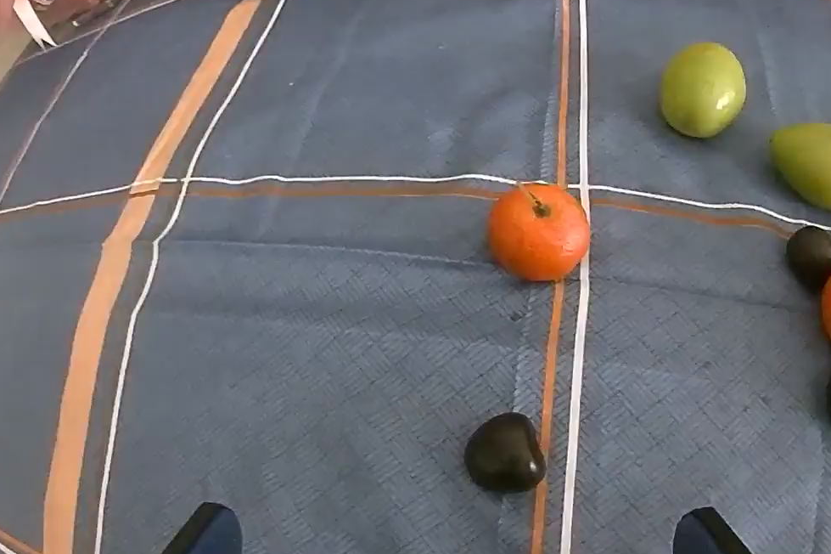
- the lone dark plum span across: 1.0 inches.
- depth at the small tangerine: 7.1 inches.
